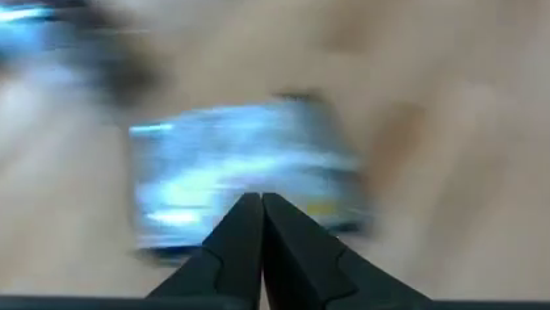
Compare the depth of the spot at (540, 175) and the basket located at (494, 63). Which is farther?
I can't spot any basket.
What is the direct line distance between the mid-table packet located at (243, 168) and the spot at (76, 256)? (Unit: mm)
134 mm
